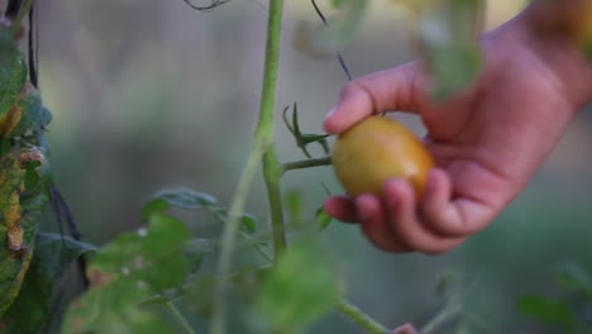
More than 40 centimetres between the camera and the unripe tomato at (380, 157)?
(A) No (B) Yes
B
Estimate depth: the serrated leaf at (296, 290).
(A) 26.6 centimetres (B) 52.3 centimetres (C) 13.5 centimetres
B
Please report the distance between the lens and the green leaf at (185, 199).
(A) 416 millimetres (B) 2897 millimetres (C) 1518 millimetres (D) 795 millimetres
D
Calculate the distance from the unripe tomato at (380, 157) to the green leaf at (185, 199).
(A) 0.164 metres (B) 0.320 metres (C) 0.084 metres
A
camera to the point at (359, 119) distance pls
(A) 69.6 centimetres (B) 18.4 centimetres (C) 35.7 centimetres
A
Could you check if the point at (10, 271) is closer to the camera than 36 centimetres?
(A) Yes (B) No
B
